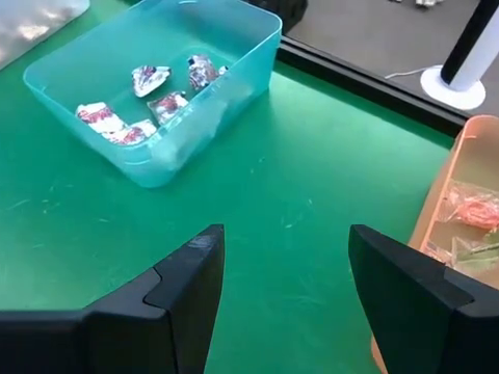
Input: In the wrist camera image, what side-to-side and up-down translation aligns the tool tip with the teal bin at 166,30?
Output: Adjust 10.9 centimeters left and 8.3 centimeters up.
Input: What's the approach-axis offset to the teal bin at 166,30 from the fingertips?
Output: I'd say 27.7 centimeters.
